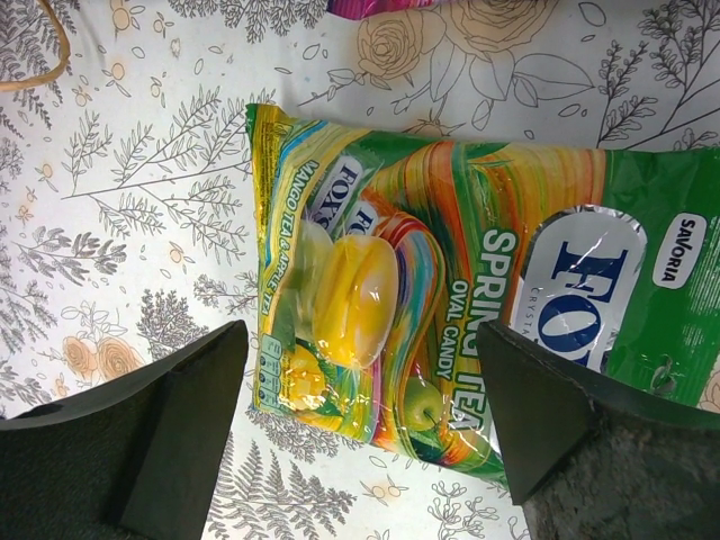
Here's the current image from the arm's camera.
[request] How far back from the lens is the yellow-green candy packet at (450, 293)?
A) 0.149 m
B) 0.287 m
[reply] A
[request] what's the real distance the point at (223, 408) to the yellow-green candy packet at (450, 293)
A) 0.040 m
B) 0.080 m
C) 0.010 m
D) 0.020 m
[reply] B
[request] The point at (609, 351) and the point at (650, 320): distance?
[reply] 0.015 m
[request] Determine whether the point at (338, 225) or the point at (223, 408) is closer to the camera.
A) the point at (223, 408)
B) the point at (338, 225)
[reply] A
[request] Is the point at (650, 320) out past 0.08 m from the camera?
A) Yes
B) No
[reply] A
[request] Depth order question: does the point at (179, 460) come after the point at (609, 351) going away from the camera?
A) No
B) Yes
[reply] A
[request] Please report the distance between the lens and the point at (488, 261).
A) 0.081 m
B) 0.143 m
[reply] B
[request] What's the distance between the point at (338, 225) and the point at (513, 266)?
A) 0.013 m
B) 0.061 m
C) 0.028 m
[reply] B
